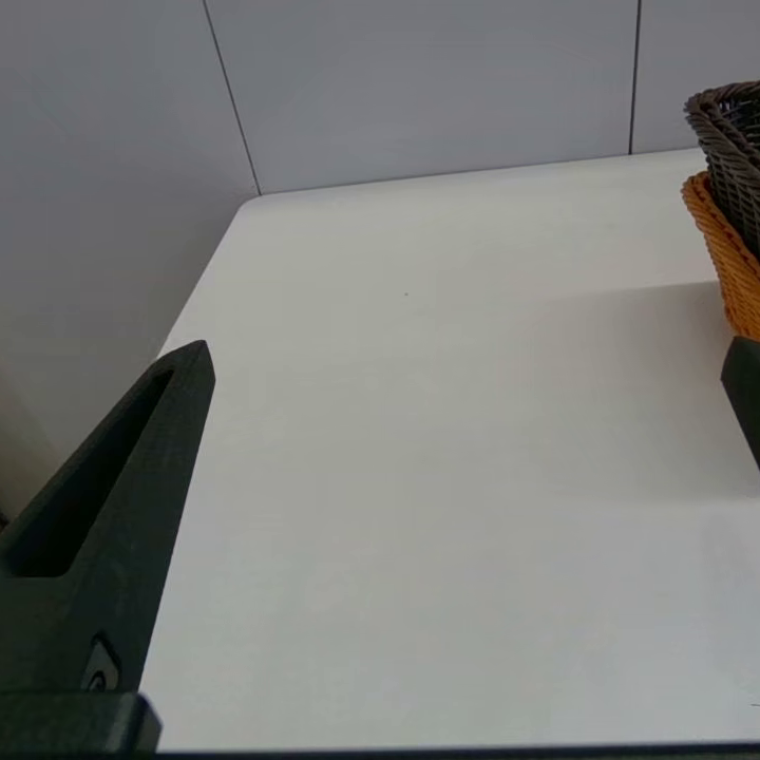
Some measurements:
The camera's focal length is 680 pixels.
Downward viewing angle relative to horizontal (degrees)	39
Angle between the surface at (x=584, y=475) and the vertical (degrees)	90
